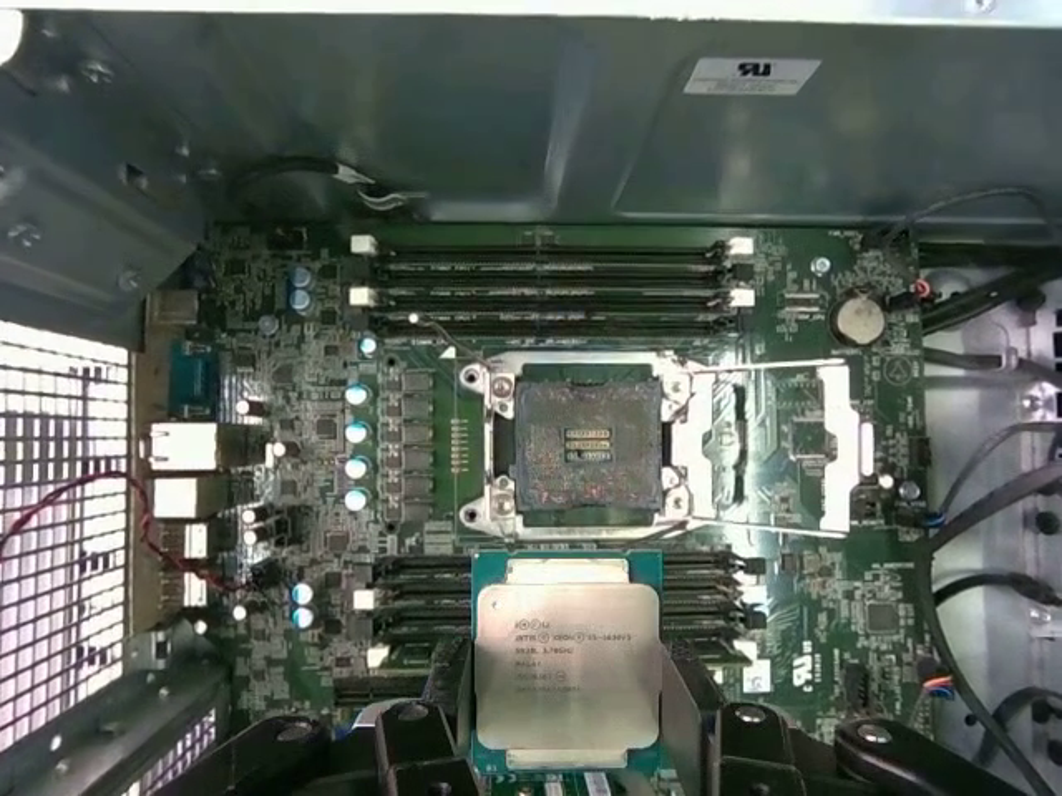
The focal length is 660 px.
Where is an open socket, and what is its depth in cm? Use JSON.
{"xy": [584, 445], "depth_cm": 26.5}
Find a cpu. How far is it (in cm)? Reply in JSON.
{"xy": [568, 672], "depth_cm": 15.1}
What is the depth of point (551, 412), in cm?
26.5
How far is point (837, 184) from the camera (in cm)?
23.6
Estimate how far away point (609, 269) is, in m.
0.270
